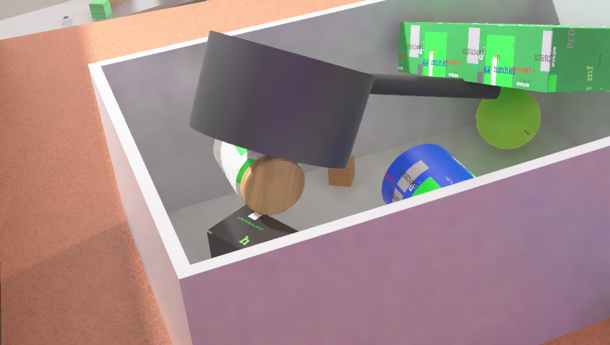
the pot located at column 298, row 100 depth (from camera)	74.3 cm
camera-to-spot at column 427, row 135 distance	114.3 cm
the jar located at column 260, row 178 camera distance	87.4 cm
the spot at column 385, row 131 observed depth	111.1 cm
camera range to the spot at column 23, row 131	124.8 cm
